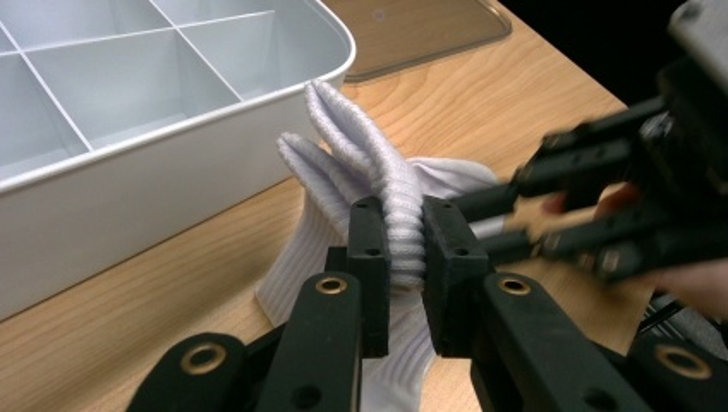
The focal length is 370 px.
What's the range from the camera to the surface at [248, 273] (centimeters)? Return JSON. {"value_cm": 24.9}
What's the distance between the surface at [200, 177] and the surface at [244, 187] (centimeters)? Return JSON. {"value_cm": 4.3}
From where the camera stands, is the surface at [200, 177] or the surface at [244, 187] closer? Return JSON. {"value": "surface at [200, 177]"}
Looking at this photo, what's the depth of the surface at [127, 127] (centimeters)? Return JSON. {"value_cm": 29.0}
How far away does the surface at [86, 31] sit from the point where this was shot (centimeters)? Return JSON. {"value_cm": 30.4}
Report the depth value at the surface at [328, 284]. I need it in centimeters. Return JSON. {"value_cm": 7.7}
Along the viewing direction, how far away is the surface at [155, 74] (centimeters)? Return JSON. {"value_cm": 27.9}
